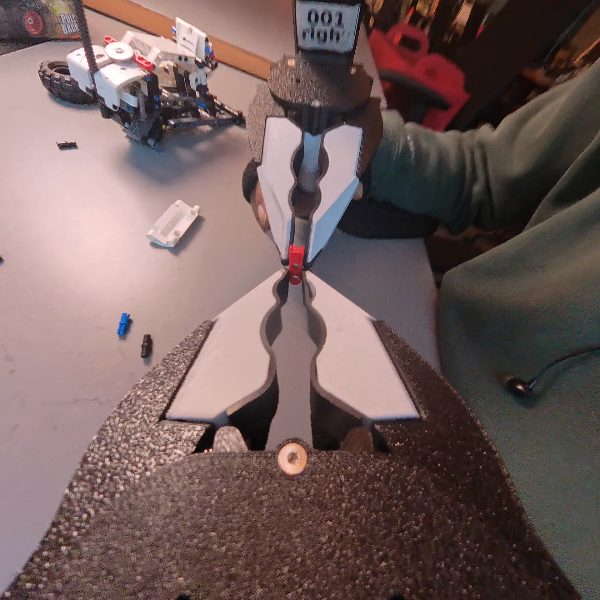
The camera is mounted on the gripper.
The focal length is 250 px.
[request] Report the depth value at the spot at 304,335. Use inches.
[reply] ~9 inches.
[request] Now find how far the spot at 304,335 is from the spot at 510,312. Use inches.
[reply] ~7 inches.
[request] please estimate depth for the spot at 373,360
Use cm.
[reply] ~8 centimetres.
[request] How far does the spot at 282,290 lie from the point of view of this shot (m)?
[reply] ~0.12 metres.
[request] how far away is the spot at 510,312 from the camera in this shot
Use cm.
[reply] ~20 centimetres.
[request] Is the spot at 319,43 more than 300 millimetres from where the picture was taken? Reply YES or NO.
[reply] NO.
